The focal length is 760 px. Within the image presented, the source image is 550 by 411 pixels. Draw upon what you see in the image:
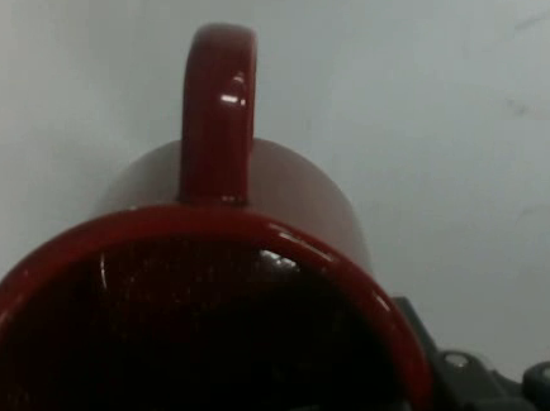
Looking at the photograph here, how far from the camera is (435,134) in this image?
315 millimetres

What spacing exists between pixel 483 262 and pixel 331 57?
0.11m

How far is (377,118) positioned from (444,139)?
2.8 cm

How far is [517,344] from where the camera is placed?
0.33 metres

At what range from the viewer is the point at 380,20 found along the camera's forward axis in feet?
1.01

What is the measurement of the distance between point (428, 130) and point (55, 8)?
0.532ft

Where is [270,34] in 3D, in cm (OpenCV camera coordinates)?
(-0.2, -7.0, 31.2)

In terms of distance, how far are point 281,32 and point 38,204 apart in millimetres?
129

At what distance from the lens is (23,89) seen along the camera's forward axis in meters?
0.32

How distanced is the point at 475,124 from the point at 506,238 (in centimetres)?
4.9

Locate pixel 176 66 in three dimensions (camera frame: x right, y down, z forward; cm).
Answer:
(-4.1, -5.8, 31.7)

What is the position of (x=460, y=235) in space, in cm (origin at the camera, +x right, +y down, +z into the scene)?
(7.7, 1.3, 32.2)

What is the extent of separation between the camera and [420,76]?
31.1cm

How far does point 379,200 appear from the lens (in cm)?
32.1

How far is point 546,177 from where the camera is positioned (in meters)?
0.32

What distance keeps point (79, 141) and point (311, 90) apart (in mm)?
101

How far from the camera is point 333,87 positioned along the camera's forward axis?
31.4 centimetres

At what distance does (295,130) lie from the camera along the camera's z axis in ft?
1.04
